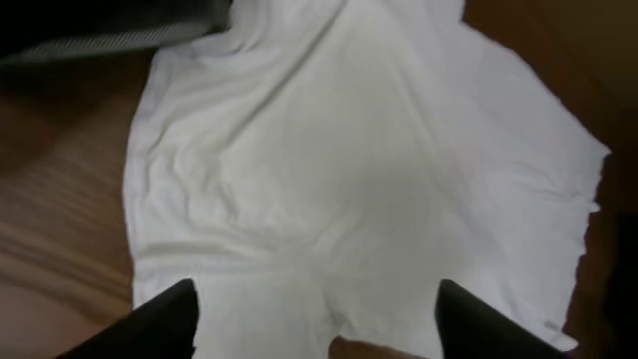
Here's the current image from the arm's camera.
The vector from the surface at (84, 290) to the surface at (572, 184) has a length of 0.70 m.
Of the surface at (584, 250) and the surface at (360, 51), the camera is farther from the surface at (584, 250).
The surface at (339, 283) sits 0.34 m from the camera.
Looking at the surface at (87, 199) and the surface at (572, 184), the camera sits closer to the surface at (87, 199).
